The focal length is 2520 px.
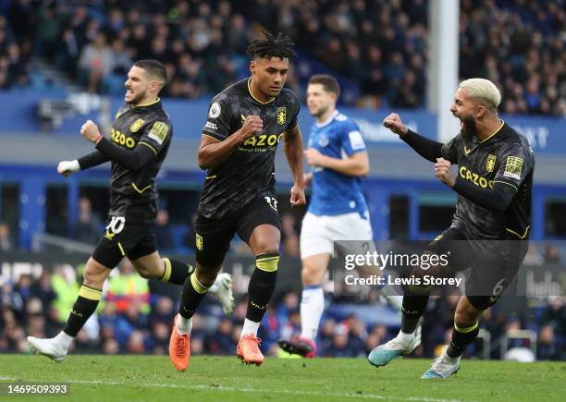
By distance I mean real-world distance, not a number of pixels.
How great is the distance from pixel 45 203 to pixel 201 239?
2826 centimetres

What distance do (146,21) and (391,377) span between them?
3142 centimetres

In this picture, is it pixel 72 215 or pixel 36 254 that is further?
pixel 72 215

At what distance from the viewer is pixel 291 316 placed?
1499 inches

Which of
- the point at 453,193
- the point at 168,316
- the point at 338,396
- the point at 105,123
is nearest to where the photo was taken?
the point at 338,396

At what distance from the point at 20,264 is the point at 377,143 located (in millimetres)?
16291

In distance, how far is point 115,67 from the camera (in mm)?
48062

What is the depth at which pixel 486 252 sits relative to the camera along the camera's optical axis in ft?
61.2

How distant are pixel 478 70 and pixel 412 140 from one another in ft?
131

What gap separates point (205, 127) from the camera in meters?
18.2

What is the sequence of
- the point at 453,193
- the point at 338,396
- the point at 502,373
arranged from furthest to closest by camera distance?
1. the point at 453,193
2. the point at 502,373
3. the point at 338,396

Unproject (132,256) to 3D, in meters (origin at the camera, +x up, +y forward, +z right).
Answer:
(-0.48, 21.97, -1.31)

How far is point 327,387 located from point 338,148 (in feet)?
26.8

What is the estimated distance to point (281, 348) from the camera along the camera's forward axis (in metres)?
24.6

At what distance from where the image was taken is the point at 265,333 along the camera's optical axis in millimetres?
37937

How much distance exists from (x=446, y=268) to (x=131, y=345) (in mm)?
17615

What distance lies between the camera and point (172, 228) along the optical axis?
48531mm

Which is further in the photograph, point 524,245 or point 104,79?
point 104,79

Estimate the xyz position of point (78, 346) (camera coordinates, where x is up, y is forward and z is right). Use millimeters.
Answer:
(-2064, 35844, -2912)

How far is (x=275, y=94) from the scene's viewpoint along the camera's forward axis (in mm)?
18641

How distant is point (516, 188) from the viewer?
692 inches

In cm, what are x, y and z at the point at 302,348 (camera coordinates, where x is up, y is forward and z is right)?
(-142, 2412, 19)
